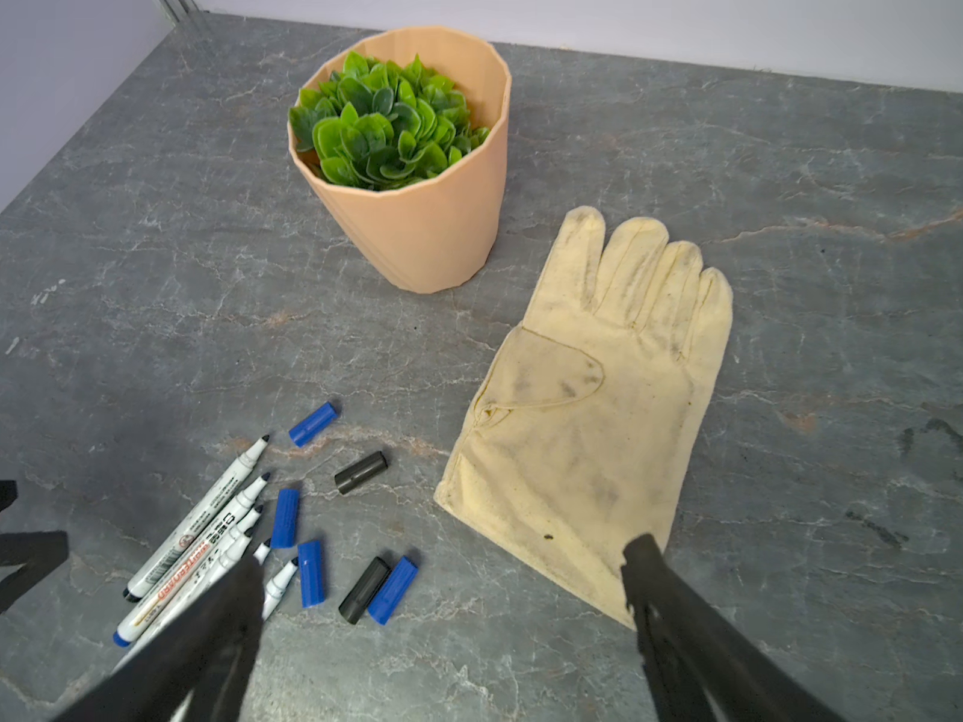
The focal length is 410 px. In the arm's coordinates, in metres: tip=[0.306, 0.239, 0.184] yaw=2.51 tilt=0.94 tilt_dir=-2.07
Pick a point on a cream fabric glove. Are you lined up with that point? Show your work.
Cream fabric glove: pixel (582, 419)
Going straight down, the gripper lands at: (493, 568)
Error right in the image ≈ 0.063 m
Error up in the image ≈ 0.081 m
Image right, in the arm's axes = (cos(yaw), sin(yaw)) = (cos(2.51), sin(2.51)) = (-0.807, 0.590)
Image up, in the arm's axes = (-sin(yaw), cos(yaw)) = (-0.590, -0.807)
Move = error right × image right + error up × image up = 0.063 × (-0.807, 0.590) + 0.081 × (-0.590, -0.807) = (-0.099, -0.028) m
Goal = tip + move = (0.306, 0.239) + (-0.099, -0.028) = (0.207, 0.211) m
Length of the move = √((-0.099)² + (-0.028)²) = 0.103 m
Lined up (within 0.02 m)? 0.103 ≥ 0.02, so no
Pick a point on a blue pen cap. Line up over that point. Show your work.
Blue pen cap: pixel (382, 605)
Going straight down, the gripper lands at: (493, 568)
Error right in the image ≈ -0.065 m
Error up in the image ≈ -0.018 m
Image right, in the arm's axes = (cos(yaw), sin(yaw)) = (cos(2.51), sin(2.51)) = (-0.807, 0.590)
Image up, in the arm's axes = (-sin(yaw), cos(yaw)) = (-0.590, -0.807)
Move = error right × image right + error up × image up = -0.065 × (-0.807, 0.590) + (-0.018) × (-0.590, -0.807) = (0.063, -0.024) m
Goal = tip + move = (0.306, 0.239) + (0.063, -0.024) = (0.369, 0.215) m
Length of the move = √(0.063² + (-0.024)²) = 0.067 m
Lined up before the move (within 0.02 m)? 0.067 ≥ 0.02, so no
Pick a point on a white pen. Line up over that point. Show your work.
White pen: pixel (189, 527)
Going straight down, the gripper lands at: (493, 568)
Error right in the image ≈ -0.206 m
Error up in the image ≈ 0.024 m
Image right, in the arm's axes = (cos(yaw), sin(yaw)) = (cos(2.51), sin(2.51)) = (-0.807, 0.590)
Image up, in the arm's axes = (-sin(yaw), cos(yaw)) = (-0.590, -0.807)
Move = error right × image right + error up × image up = -0.206 × (-0.807, 0.590) + 0.024 × (-0.590, -0.807) = (0.152, -0.141) m
Goal = tip + move = (0.306, 0.239) + (0.152, -0.141) = (0.458, 0.098) m
Length of the move = √(0.152² + (-0.141)²) = 0.207 m
Lined up before the move (within 0.02 m)? 0.207 ≥ 0.02, so no
